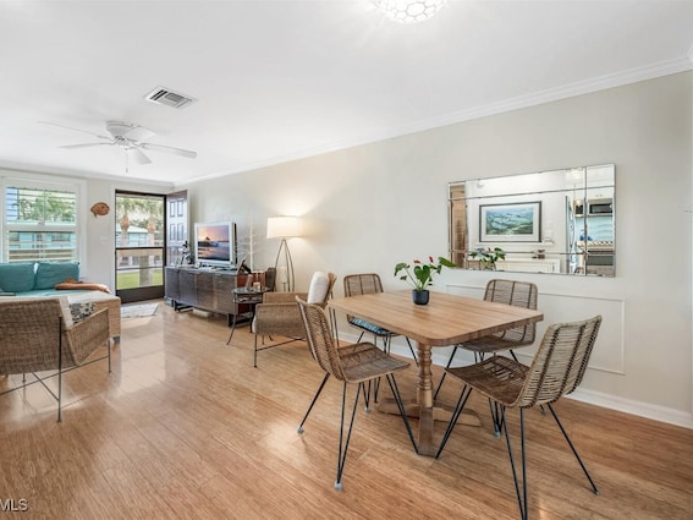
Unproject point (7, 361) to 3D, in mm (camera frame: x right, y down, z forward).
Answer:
(-2261, 676, 2145)

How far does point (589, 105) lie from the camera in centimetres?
259

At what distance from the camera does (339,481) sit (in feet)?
5.50

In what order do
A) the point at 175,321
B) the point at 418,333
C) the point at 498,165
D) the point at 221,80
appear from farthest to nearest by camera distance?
the point at 175,321 > the point at 498,165 > the point at 221,80 > the point at 418,333

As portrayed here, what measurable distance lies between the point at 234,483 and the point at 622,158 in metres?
3.26

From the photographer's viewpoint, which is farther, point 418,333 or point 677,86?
point 677,86

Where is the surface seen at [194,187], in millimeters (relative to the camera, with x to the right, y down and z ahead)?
(-2953, -1398, 6364)

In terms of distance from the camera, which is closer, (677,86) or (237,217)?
(677,86)

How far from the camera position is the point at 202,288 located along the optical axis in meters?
5.14

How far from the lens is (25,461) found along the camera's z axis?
5.82ft

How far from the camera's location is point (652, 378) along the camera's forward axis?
7.90 feet

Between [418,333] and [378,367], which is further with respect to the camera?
[378,367]

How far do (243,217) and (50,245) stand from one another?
3198 mm

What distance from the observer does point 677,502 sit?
5.33 ft

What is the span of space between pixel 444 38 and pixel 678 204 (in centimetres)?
191

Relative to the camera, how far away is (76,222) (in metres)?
5.55

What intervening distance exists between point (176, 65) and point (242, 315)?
3.27 metres

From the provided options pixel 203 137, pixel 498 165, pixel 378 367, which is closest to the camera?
pixel 378 367

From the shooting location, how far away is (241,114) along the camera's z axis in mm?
3153

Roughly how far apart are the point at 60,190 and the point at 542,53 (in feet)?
22.3

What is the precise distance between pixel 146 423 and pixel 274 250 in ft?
10.2

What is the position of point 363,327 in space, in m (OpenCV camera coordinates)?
(0.14, 0.58, 2.88)

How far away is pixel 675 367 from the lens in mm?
2336
